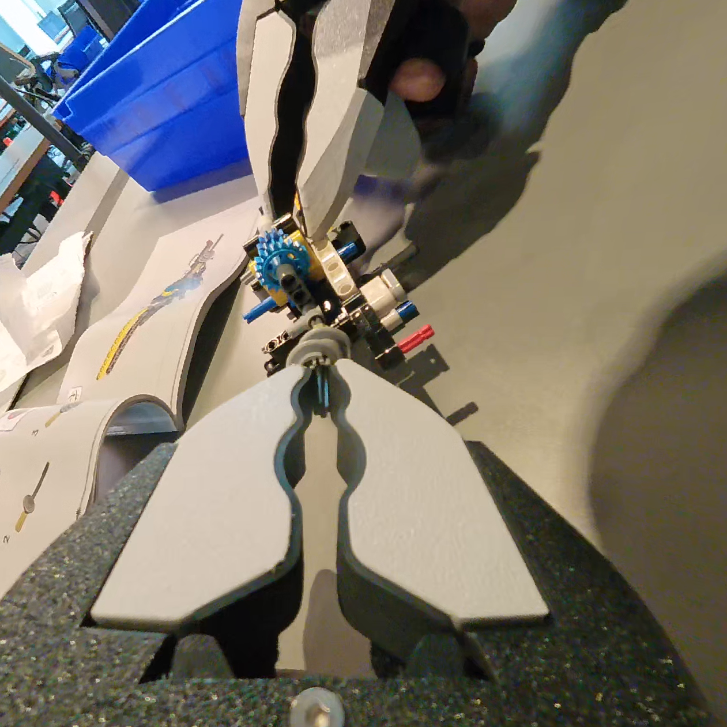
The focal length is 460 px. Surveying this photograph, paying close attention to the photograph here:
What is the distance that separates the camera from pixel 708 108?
19.9 centimetres

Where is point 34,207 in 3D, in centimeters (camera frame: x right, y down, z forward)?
(-137.5, -63.3, 186.0)

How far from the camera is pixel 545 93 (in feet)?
0.83

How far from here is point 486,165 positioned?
0.24 meters

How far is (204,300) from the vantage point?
267 millimetres

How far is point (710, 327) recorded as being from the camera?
149 mm

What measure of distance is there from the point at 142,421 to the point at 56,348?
0.618ft

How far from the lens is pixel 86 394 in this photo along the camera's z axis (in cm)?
28.2

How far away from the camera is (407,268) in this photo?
22.8 cm

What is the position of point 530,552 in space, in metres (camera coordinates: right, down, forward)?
(0.025, 0.030, 0.073)

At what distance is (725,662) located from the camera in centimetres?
10.4

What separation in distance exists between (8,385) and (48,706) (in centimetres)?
40.2

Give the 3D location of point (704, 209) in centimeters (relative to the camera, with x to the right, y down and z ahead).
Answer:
(11.3, -5.0, 17.4)

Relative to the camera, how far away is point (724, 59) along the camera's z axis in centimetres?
21.0

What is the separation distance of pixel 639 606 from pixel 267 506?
0.187 feet
